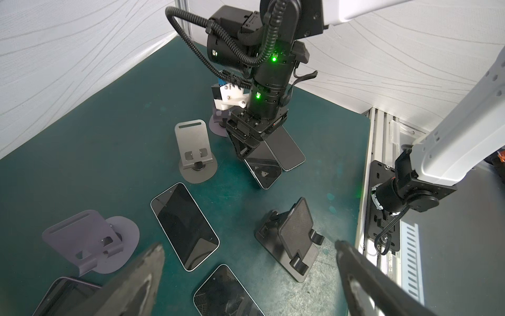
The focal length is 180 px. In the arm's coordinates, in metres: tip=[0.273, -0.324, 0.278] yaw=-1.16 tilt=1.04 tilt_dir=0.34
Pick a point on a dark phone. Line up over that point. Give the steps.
Dark phone: pixel (263, 170)
Going straight down, the gripper lands at: (230, 267)
Gap right in the image ≈ 0.066 m
Gap up in the image ≈ 0.183 m
Image right, in the arm's axes = (cos(yaw), sin(yaw)) = (cos(-1.16), sin(-1.16)) = (0.399, -0.917)
Image up, in the arm's axes = (-sin(yaw), cos(yaw)) = (0.917, 0.399)
Move = gap right * image right + gap up * image up = 0.066 * (0.399, -0.917) + 0.183 * (0.917, 0.399) = (0.194, 0.012) m
Target = tip + move = (0.273, -0.324) + (0.194, 0.012) = (0.467, -0.312) m
Distance to move = sqrt(0.194^2 + 0.012^2) = 0.194 m
Lined up already (within 0.02 m)? 0.194 >= 0.02, so no
